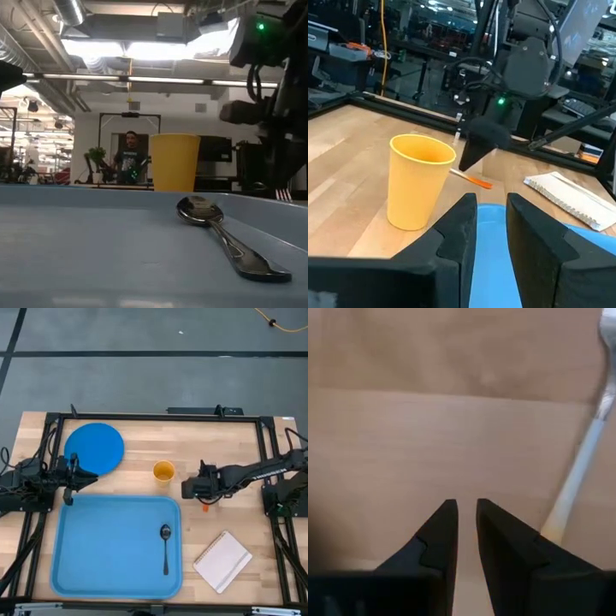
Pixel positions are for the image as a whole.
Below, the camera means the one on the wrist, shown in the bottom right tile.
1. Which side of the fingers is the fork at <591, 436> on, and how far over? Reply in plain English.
To be in line with the fork at <591, 436>, the fingertips should slide 6 centimeters right.
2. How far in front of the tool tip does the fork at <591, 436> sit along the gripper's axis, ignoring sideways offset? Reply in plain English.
Along the tool axis, the fork at <591, 436> sits beyond the tool tip by 3 centimeters.
